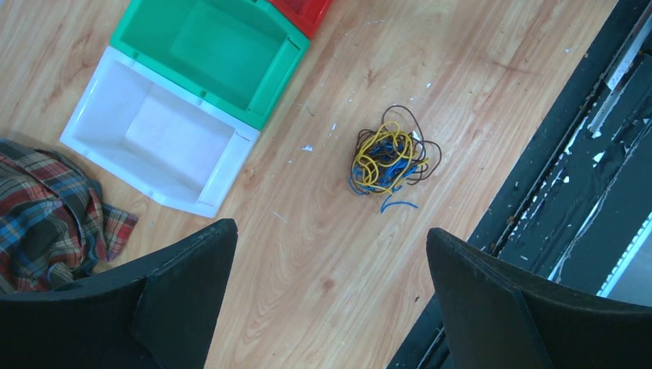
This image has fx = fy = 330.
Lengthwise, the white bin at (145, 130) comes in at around 18.5 cm.
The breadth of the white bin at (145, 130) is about 11.8 cm.
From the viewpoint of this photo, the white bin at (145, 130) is 43.7 cm away.
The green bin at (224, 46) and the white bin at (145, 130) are 15.2 cm apart.
